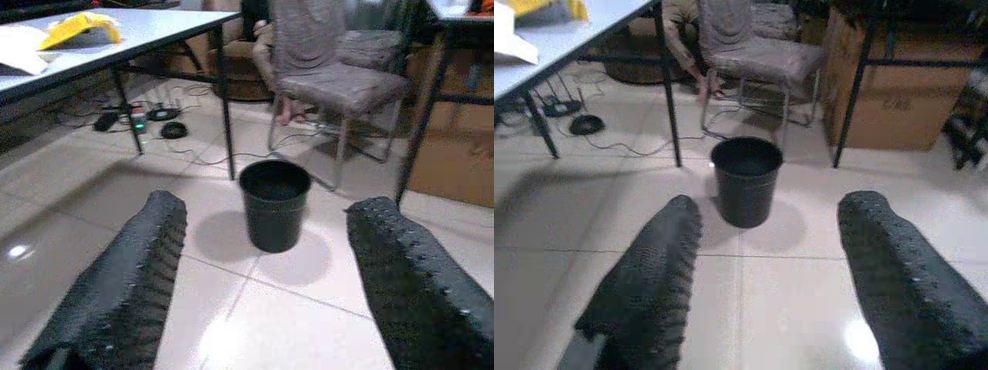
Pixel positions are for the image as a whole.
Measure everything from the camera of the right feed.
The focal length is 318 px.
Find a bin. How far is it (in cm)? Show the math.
Location: (745, 181)
Edges: (715, 174), (774, 189)
Size in the image = sqrt((774 - 715)**2 + (189 - 174)**2) = 61 px
Actual size ~ 19.8 cm
Distance from the camera = focal length * actual size / size in the image = 318 * 19.8 / 61 = 103.2 cm
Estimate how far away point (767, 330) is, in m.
0.871
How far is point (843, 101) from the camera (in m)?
1.406
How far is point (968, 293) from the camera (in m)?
0.057
